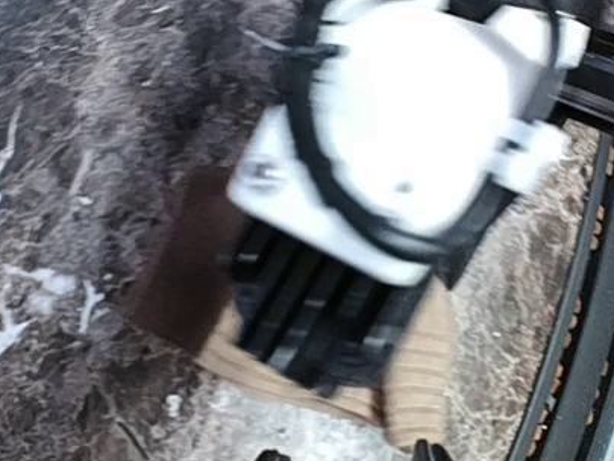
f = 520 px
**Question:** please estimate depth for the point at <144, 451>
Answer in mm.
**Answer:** 169 mm

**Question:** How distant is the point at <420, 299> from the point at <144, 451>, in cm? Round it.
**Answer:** 13 cm

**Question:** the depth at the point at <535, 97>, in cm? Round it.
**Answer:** 8 cm

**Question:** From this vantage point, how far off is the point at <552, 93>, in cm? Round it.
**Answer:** 8 cm

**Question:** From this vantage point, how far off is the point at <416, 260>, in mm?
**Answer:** 80 mm

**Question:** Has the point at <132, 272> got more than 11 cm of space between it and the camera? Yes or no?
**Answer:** yes

